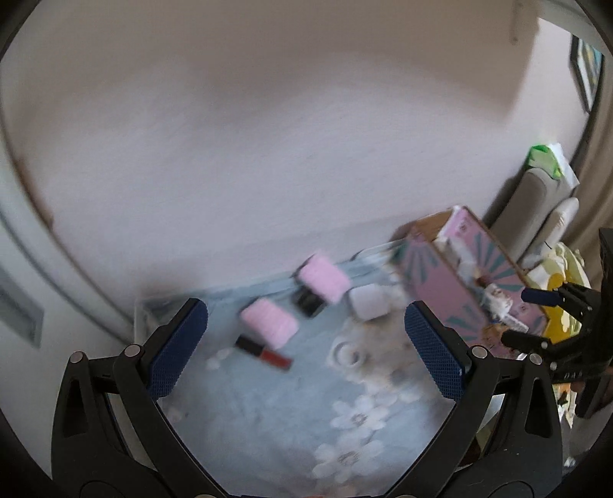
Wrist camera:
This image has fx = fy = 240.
> Please tell me the depth of pixel x=345, y=243 as seen from the camera. Measure in cm.
36.6 cm
> Say how much deeper pixel x=407, y=159 sits than pixel x=243, y=100. Measure in cm.
11.2 cm
> What's the straight distance from pixel x=123, y=152 over to pixel x=407, y=159 (cm)?
32.3 cm
